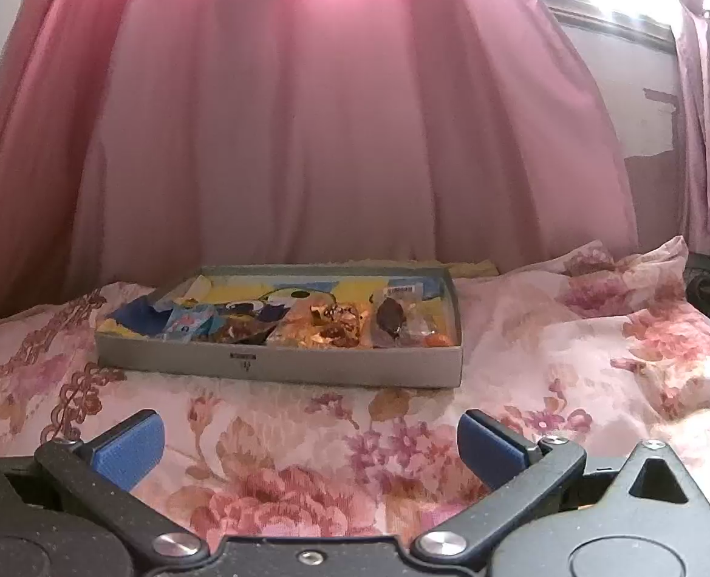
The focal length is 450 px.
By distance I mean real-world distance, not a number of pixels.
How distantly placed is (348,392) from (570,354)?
216 mm

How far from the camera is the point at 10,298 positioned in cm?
59.1

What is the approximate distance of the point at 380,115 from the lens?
2.112ft

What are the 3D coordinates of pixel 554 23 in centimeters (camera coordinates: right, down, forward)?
(27.7, -35.7, 49.6)

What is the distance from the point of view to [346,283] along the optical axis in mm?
596

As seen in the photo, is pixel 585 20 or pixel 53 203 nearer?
pixel 53 203

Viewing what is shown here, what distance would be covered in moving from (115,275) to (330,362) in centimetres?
46.3

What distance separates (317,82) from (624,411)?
582mm

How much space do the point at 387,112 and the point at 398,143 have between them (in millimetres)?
49

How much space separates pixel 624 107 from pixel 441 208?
0.424m

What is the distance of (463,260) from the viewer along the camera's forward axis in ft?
2.429

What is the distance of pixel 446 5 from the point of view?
2.104ft

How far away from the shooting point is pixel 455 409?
1.140ft

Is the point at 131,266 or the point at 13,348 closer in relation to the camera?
the point at 13,348

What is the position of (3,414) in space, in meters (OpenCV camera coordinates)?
(-0.331, 0.119, 0.325)

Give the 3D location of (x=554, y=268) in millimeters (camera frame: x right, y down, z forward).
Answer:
(253, -27, 535)

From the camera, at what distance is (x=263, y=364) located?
370 millimetres

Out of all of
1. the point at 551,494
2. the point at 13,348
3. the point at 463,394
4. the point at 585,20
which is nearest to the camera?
the point at 551,494

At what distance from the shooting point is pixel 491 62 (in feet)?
1.728

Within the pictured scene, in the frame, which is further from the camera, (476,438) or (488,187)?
(488,187)

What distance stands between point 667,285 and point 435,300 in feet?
1.061

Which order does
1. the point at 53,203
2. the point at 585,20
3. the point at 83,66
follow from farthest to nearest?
1. the point at 585,20
2. the point at 53,203
3. the point at 83,66

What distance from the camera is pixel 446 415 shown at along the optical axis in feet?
1.117
